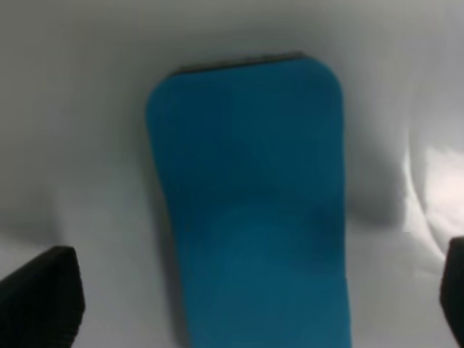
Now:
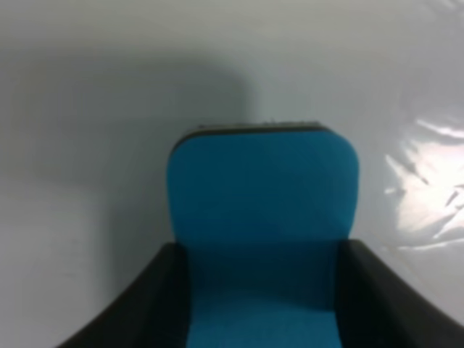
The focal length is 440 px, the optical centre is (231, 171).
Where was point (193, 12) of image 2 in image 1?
out of view
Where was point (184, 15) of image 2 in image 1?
out of view
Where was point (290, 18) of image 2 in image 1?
out of view
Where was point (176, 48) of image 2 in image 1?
out of view
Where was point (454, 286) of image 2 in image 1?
out of view
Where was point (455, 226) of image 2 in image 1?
out of view
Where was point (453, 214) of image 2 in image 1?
out of view
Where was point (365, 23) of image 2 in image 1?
out of view
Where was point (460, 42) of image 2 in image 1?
out of view
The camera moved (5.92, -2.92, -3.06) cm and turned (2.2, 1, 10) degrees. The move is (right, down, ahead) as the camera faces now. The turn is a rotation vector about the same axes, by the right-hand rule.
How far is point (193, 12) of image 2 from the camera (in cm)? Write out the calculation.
In image 1: out of view, so can't triangulate
Depth ≈ 14.2 cm
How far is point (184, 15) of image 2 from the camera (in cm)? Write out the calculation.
In image 1: out of view, so can't triangulate
Depth ≈ 14.2 cm
